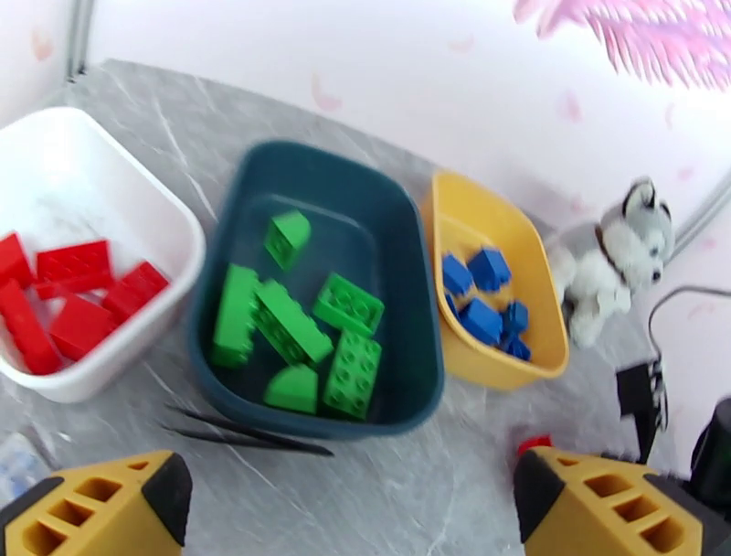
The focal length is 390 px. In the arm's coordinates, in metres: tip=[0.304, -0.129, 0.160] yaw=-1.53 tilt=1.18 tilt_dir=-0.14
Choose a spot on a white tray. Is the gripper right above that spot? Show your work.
White tray: at (72, 187)
Spot straight below the gripper: (253, 507)
Offset right in the image ≈ -0.213 m
Offset up in the image ≈ 0.216 m
Image right, in the arm's axes = (cos(yaw), sin(yaw)) = (cos(-1.53), sin(-1.53)) = (0.041, -0.999)
Image up, in the arm's axes = (-sin(yaw), cos(yaw)) = (0.999, 0.041)
Move = offset right × image right + offset up × image up = -0.213 × (0.041, -0.999) + 0.216 × (0.999, 0.041) = (0.207, 0.222) m
Goal = tip + move = (0.304, -0.129) + (0.207, 0.222) = (0.511, 0.093) m
Length of the move = √(0.207² + 0.222²) = 0.304 m
Lined up (within 0.02 m)? 0.304 ≥ 0.02, so no
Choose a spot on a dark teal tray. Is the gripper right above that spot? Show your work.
Dark teal tray: at (366, 238)
Spot straight below the gripper: (253, 507)
Offset right in the image ≈ 0.080 m
Offset up in the image ≈ 0.256 m
Image right, in the arm's axes = (cos(yaw), sin(yaw)) = (cos(-1.53), sin(-1.53)) = (0.041, -0.999)
Image up, in the arm's axes = (-sin(yaw), cos(yaw)) = (0.999, 0.041)
Move = offset right × image right + offset up × image up = 0.080 × (0.041, -0.999) + 0.256 × (0.999, 0.041) = (0.259, -0.069) m
Goal = tip + move = (0.304, -0.129) + (0.259, -0.069) = (0.563, -0.198) m
Length of the move = √(0.259² + (-0.069)²) = 0.268 m
Lined up (within 0.02 m)? 0.268 ≥ 0.02, so no
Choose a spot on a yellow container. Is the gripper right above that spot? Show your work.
Yellow container: at (465, 217)
Spot straight below the gripper: (253, 507)
Offset right in the image ≈ 0.213 m
Offset up in the image ≈ 0.339 m
Image right, in the arm's axes = (cos(yaw), sin(yaw)) = (cos(-1.53), sin(-1.53)) = (0.041, -0.999)
Image up, in the arm's axes = (-sin(yaw), cos(yaw)) = (0.999, 0.041)
Move = offset right × image right + offset up × image up = 0.213 × (0.041, -0.999) + 0.339 × (0.999, 0.041) = (0.347, -0.199) m
Goal = tip + move = (0.304, -0.129) + (0.347, -0.199) = (0.651, -0.328) m
Length of the move = √(0.347² + (-0.199)²) = 0.400 m
Lined up (within 0.02 m)? 0.400 ≥ 0.02, so no
